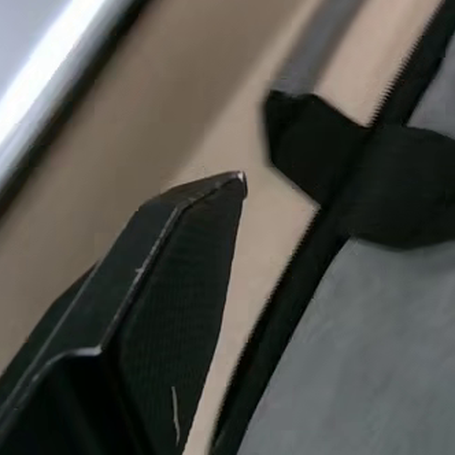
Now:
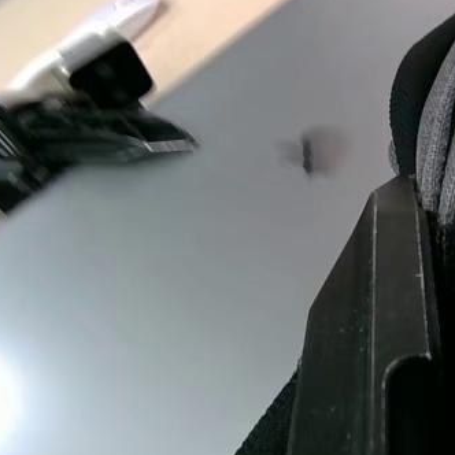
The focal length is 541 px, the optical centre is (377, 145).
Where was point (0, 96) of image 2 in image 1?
out of view
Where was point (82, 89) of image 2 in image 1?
out of view
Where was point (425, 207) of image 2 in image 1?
on the gripper
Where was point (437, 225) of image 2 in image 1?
on the gripper
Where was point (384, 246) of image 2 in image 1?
on the gripper
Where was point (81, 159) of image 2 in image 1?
out of view
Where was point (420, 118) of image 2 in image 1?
on the gripper
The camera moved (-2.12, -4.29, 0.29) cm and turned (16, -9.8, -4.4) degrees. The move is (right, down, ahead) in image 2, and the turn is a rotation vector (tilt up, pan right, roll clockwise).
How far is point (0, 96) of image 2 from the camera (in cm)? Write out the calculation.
Match in image 1: out of view, so can't triangulate
Estimated depth ≈ 26.0 cm
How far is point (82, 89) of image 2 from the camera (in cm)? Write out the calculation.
Match in image 1: out of view, so can't triangulate
Estimated depth ≈ 29.3 cm
